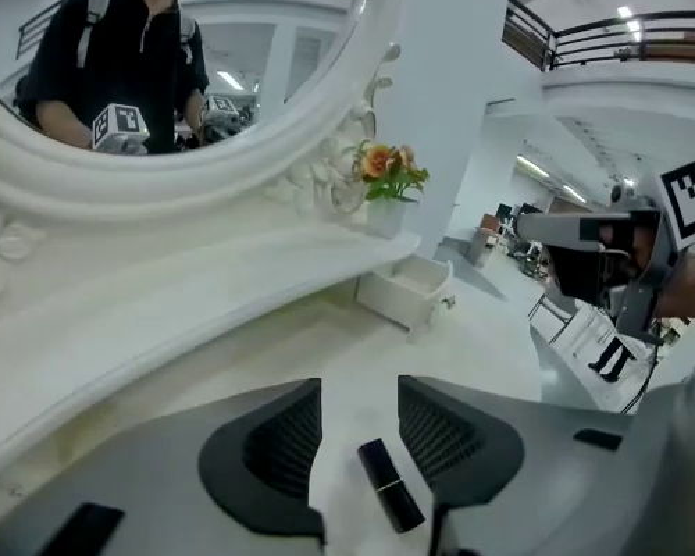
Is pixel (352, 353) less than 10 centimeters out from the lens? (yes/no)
no
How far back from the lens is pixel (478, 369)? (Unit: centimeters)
24.2 centimeters
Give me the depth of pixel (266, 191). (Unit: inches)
9.1 inches
